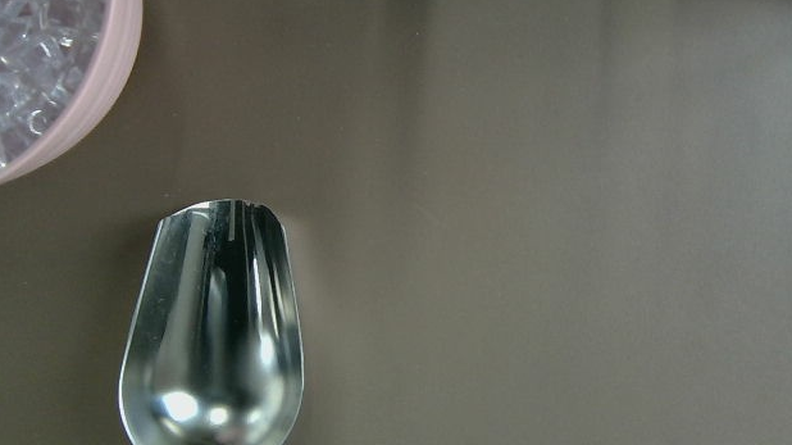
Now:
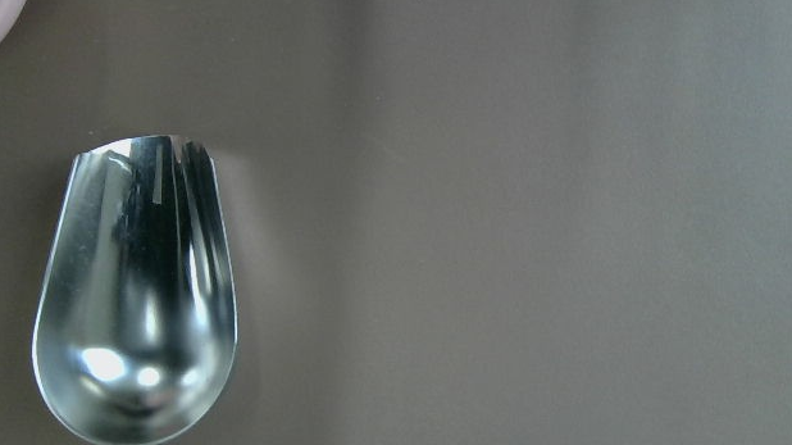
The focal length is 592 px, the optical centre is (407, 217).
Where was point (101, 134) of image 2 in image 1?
[176, 196]
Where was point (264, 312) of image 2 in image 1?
[317, 358]
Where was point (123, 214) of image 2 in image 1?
[200, 271]
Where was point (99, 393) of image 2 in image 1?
[176, 432]
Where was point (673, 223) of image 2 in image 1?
[676, 288]
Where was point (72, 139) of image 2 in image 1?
[149, 200]
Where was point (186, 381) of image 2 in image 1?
[251, 419]
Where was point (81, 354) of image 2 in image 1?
[161, 398]
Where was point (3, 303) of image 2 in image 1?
[77, 345]
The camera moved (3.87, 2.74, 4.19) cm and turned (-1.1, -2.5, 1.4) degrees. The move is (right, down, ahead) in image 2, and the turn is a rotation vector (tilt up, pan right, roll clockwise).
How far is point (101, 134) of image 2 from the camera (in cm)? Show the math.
In image 1: (176, 196)
Lens distortion: small
Without the rotation = (176, 196) rotated by (1.1, 2.5, -1.4) degrees = (205, 190)
Parallax in x = 205 − 101 = 104 px
Pixels from centre = 205 − 407 = -202 px
Depth = (focal length × move right − pixels from centre × move ahead) ÷ parallax = (592 × 3.87 − (-202) × 4.19) ÷ 104 = (2291.04 − (-846.38)) ÷ 104 = 3137.42 ÷ 104 = 30.2 cm
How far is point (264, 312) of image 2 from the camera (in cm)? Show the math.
In image 1: (317, 358)
Lens distortion: small
Without the rotation = (317, 358) rotated by (1.1, 2.5, -1.4) degrees = (347, 347)
Parallax in x = 347 − 264 = 83 px
Pixels from centre = 347 − 407 = -60 px
Depth = (focal length × move right − pixels from centre × move ahead) ÷ parallax = (592 × 3.87 − (-60) × 4.19) ÷ 83 = (2291.04 − (-251.4)) ÷ 83 = 2542.44 ÷ 83 = 30.6 cm
